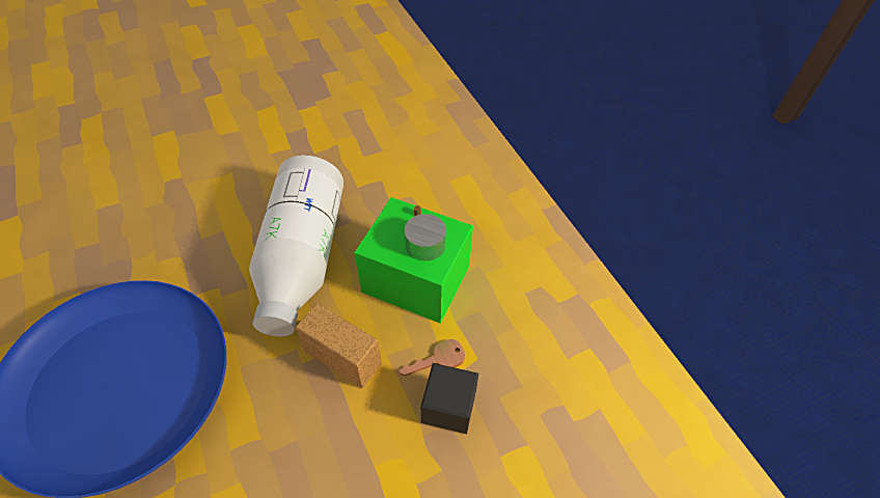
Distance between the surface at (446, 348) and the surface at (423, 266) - 0.068 m
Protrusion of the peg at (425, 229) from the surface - 0.018 m
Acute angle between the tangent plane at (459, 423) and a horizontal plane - 90 degrees
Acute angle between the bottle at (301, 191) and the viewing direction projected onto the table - 2 degrees
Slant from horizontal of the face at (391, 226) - 0 degrees
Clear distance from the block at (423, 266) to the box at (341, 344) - 0.043 m
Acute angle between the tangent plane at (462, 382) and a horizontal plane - 0 degrees
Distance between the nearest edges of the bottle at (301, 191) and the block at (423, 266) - 0.026 m
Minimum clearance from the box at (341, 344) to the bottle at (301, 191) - 0.006 m
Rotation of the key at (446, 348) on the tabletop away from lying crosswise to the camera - 22 degrees
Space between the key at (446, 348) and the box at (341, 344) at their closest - 0.015 m
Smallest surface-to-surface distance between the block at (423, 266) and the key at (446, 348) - 0.017 m
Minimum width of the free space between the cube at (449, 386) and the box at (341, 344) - 0.041 m
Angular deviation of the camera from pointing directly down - 37 degrees
